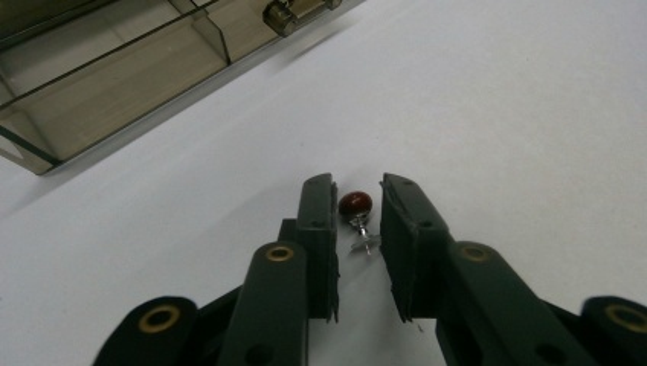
How far is the spot at pixel [315, 227] to the small pin located at [359, 221]?

Close to 0.041 m.

How far away from the viewer does the spot at pixel [191, 279] sit?

Maybe 0.105 m.

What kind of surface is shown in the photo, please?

A plain white surface

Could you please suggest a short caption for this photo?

Gripper around a small earring-like object

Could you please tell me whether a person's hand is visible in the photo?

No, none is visible

